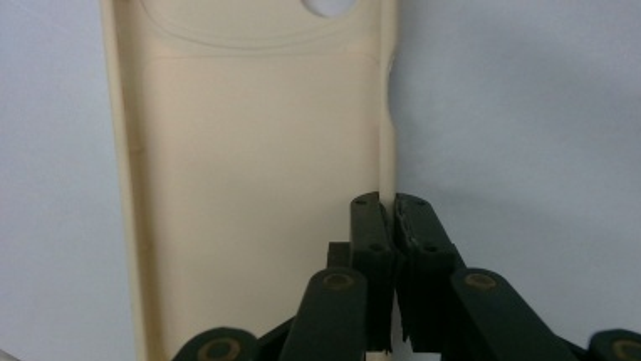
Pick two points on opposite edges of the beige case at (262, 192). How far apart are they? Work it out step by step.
True span ≈ 7.2 cm
Edge pixels: (123, 192), (393, 192)
Span in the image = 393 − 123 = 270 px
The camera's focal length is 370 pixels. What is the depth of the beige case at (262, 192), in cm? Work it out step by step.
Distance from the camera = focal length × true span / span in the image = 370 × 7.2 / 270 = 9.9 cm
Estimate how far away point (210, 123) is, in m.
0.095
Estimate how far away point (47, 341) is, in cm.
13.7
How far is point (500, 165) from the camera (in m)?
0.112
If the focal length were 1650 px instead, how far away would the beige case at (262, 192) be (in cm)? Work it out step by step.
Distance from the camera = focal length × true span / span in the image = 1650 × 7.2 / 270 = 44.0 cm
